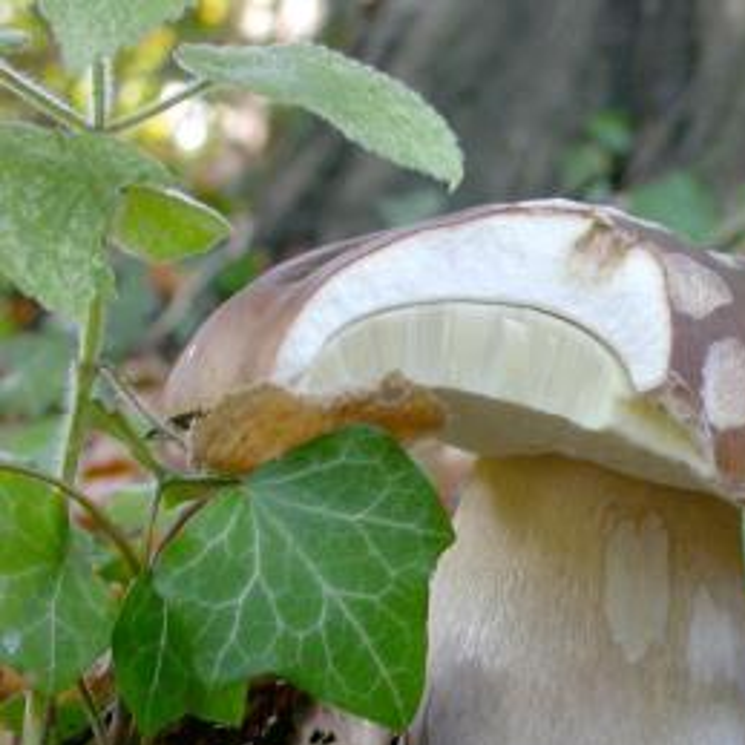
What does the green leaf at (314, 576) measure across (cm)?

Approximately 4.8 centimetres

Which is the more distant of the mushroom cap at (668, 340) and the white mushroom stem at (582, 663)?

The white mushroom stem

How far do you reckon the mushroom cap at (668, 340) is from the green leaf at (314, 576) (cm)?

Approximately 7.2 centimetres

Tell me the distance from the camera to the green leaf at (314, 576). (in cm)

Approximately 41.3 centimetres

